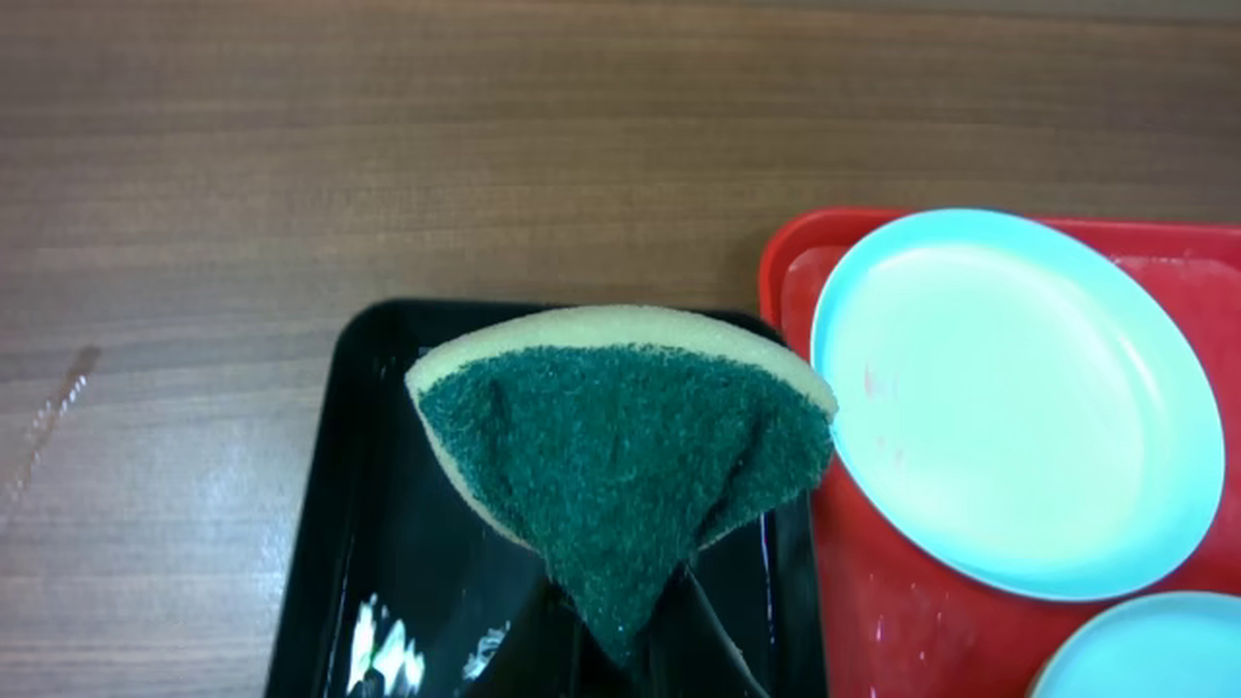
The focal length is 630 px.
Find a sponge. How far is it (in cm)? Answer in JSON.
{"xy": [627, 423], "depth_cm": 7.5}
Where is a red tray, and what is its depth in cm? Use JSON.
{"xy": [933, 636], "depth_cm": 25.6}
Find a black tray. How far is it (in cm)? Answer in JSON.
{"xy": [394, 541], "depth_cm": 25.6}
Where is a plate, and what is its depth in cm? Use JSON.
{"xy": [1028, 427], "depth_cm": 29.4}
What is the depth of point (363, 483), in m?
0.260
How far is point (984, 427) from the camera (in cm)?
29.3
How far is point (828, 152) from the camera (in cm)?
35.8
